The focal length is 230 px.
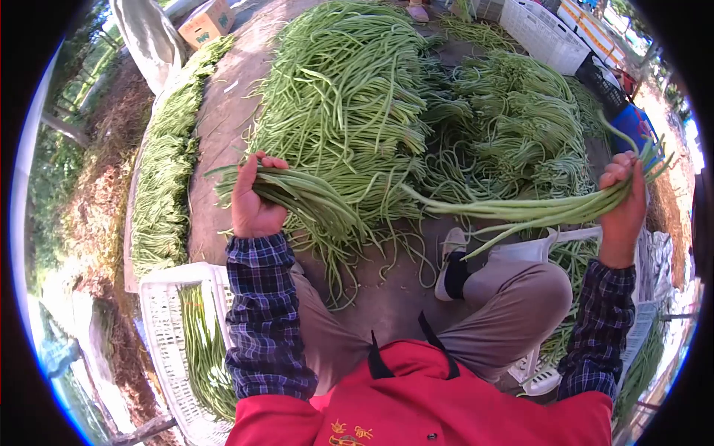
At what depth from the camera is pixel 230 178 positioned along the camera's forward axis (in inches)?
11.03

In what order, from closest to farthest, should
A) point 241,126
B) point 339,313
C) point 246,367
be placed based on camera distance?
point 246,367 → point 339,313 → point 241,126

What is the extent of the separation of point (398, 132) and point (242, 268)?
1.769 ft

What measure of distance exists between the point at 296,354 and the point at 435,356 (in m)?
0.248

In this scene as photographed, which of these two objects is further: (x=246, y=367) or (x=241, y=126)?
(x=241, y=126)

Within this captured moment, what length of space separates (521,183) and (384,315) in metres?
0.716

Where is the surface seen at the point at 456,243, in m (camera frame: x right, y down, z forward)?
(0.299, 0.059, 0.671)

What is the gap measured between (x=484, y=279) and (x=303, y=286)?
393 millimetres

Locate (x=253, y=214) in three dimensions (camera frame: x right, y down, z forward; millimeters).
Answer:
(-133, -13, 265)

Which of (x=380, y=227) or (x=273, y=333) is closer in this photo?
(x=273, y=333)

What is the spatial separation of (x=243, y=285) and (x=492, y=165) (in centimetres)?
88.7

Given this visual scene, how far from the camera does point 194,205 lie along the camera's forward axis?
89.9 centimetres

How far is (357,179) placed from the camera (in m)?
0.628

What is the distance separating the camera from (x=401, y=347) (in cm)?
38.3

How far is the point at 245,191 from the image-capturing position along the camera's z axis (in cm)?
26.0

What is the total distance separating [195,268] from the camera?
608 mm

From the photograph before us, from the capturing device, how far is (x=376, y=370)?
33.5 cm

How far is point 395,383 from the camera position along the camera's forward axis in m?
0.292

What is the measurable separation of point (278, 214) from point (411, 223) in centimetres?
54.4

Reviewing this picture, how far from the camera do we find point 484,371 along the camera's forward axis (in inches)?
13.11

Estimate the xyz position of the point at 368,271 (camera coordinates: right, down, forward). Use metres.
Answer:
(0.025, 0.150, 0.737)

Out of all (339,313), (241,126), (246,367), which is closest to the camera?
(246,367)

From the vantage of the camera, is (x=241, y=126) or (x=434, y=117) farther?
(x=241, y=126)
